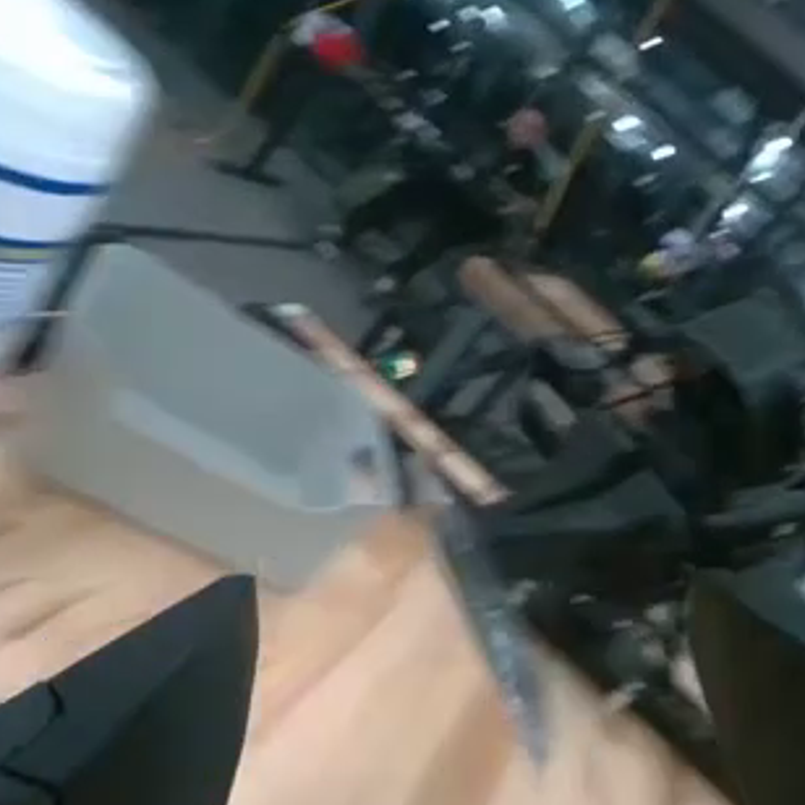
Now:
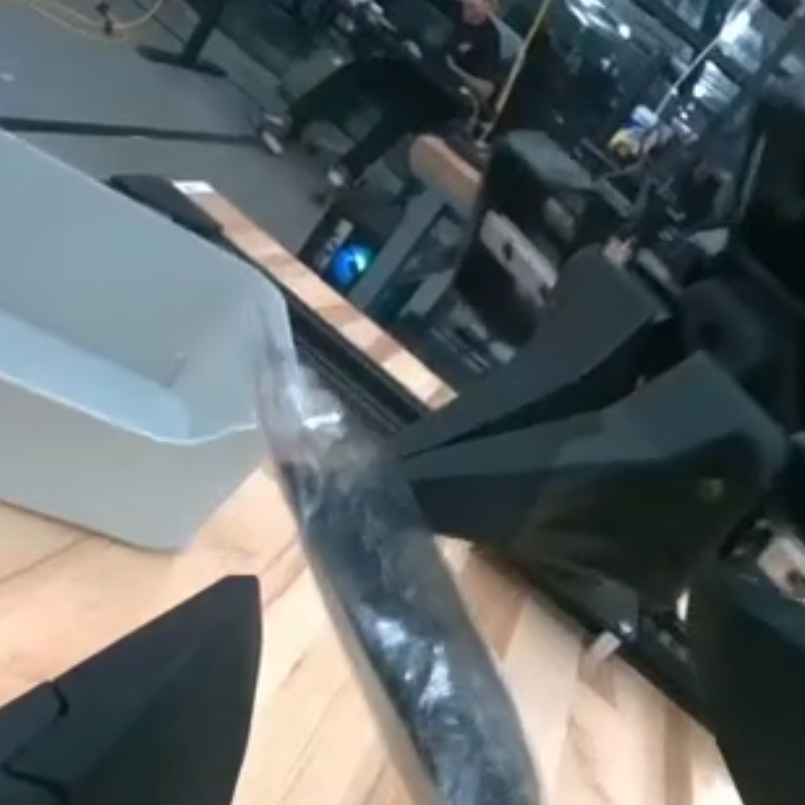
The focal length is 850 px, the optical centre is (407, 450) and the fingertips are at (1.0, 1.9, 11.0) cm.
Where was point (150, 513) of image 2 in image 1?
[283, 561]
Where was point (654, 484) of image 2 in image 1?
[619, 544]
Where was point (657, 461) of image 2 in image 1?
[618, 530]
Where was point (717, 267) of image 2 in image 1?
[660, 421]
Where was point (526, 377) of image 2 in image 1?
[556, 478]
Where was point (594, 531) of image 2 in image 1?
[594, 569]
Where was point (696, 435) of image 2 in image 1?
[638, 515]
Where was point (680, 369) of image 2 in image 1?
[635, 477]
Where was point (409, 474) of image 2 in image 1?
[492, 532]
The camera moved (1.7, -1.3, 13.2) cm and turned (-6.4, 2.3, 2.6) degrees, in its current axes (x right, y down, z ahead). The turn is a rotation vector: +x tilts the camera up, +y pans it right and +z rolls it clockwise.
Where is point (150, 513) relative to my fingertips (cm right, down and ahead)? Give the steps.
Same point in image 1: (283, 561)
Lens distortion: small
Corrected for the turn = (283, 561) rotated by (6.4, -2.3, -2.6) degrees = (252, 472)
Parallax in x = 252 - 150 = 102 px
Pixels from centre = 252 - 407 = -155 px
Depth = (focal length × move right - pixels from centre × move ahead) / parallax = (850 × 1.7 - (-155) × 13.2) / 102 = (1445 - (-2046)) / 102 = 3491 / 102 = 34.2 cm
Right of the camera = (x - centre x) × depth / focal length = (150 - 407) × 34.2 / 850 = -10.3 cm
Down from the camera = (y - centre y) × depth / focal length = (513 - 450) × 34.2 / 850 = 2.5 cm
From the fingertips = (right, down, depth) - fingertips = (-10.3, 2.5, 34.2) - (1.0, 1.9, 11.0) = (-11.3, 0.6, 23.2) cm
Between the fingers? no
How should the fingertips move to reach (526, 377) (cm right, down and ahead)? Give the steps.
Same point in image 1: (556, 478)
Lens distortion: small
Corrected for the turn = (556, 478) rotated by (6.4, -2.3, -2.6) degrees = (520, 377)
Parallax in x = 520 - 526 = -6 px, too small to triangulate
Estimated depth ≈ 19.0 cm
Right of the camera = (x - centre x) × depth / focal length = (526 - 407) × 19.0 / 850 = 2.7 cm
Down from the camera = (y - centre y) × depth / focal length = (377 - 450) × 19.0 / 850 = -1.6 cm
From the fingertips = (right, down, depth) - fingertips = (2.7, -1.6, 19.0) - (1.0, 1.9, 11.0) = (1.7, -3.5, 8.0) cm
Between the fingers? no
